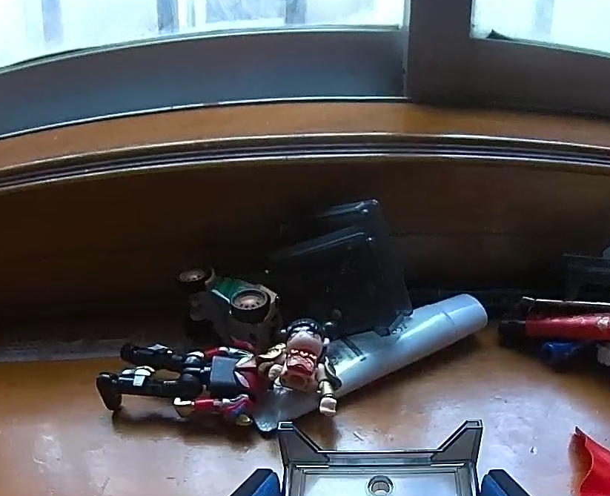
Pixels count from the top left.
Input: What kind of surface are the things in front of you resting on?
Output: They are resting on a shiny brown wooden surface.
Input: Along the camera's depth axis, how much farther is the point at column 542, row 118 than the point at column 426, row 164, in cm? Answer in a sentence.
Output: Measured from the camera, the point at column 542, row 118 sits behind the point at column 426, row 164 by 5.9 centimeters.
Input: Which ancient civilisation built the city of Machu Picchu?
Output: The Inca civilisation built Machu Picchu.
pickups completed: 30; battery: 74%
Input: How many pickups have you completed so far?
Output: I have completed 30 pickups so far.
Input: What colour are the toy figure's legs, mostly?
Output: Mostly black
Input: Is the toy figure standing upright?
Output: No, the toy figure is lying down.
